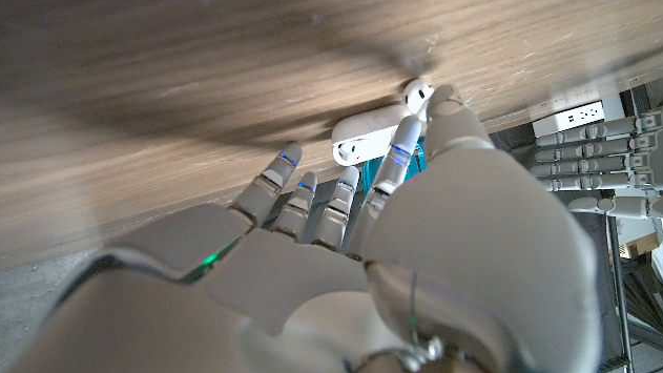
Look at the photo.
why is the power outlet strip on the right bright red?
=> It's not red, it's white
Report the point-to-point distance between the white AirPod at (418, 92) and the point at (550, 64). Report lengths in meters.
=> About 0.142 m.
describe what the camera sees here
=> A grey robot hand reaches toward white earbuds and their case at the edge of a wood-grain table, with a second robot hand and a white outlet strip off to the right.
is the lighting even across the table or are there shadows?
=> Uneven, with dark shadows on the table
Give me the depth of the point at (601, 205). Report lengths in meters.
=> About 0.270 m.
